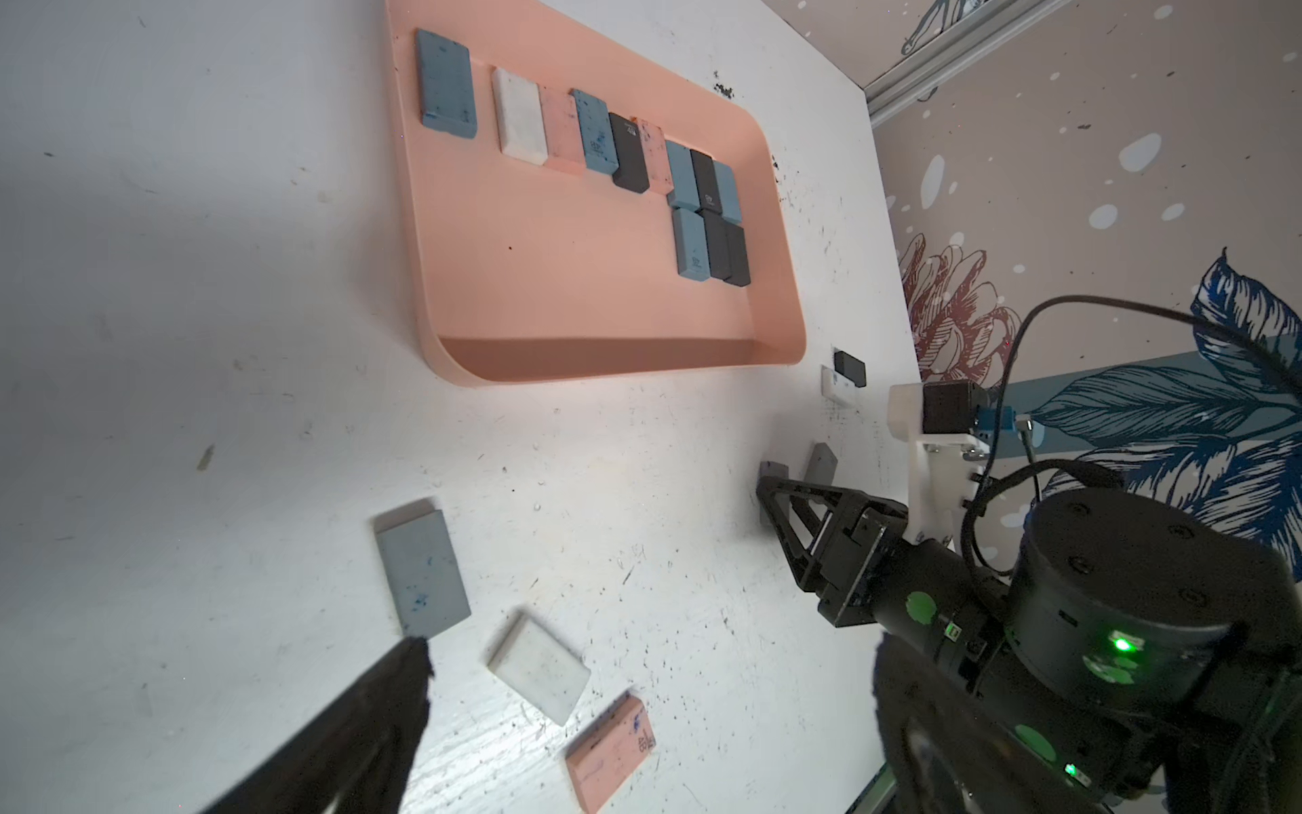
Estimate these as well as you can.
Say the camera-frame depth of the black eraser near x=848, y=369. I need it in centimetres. 45 centimetres
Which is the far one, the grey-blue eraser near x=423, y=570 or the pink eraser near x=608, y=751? The pink eraser
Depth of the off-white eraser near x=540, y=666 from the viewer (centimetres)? 21 centimetres
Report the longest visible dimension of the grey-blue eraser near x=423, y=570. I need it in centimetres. 4 centimetres
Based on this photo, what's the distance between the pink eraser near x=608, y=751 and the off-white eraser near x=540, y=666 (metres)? 0.06 metres
